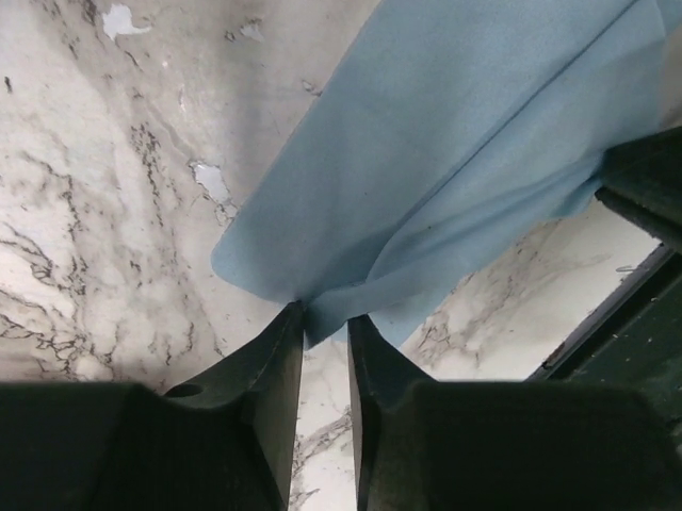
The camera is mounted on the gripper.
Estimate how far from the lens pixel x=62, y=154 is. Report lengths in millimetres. About 106 mm
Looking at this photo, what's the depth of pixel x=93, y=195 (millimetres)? About 115 mm
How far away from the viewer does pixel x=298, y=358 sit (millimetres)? About 145 mm
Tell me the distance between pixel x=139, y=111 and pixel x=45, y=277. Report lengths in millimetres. About 70 mm
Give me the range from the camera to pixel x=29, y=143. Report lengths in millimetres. About 104 mm
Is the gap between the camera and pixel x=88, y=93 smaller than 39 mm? Nope
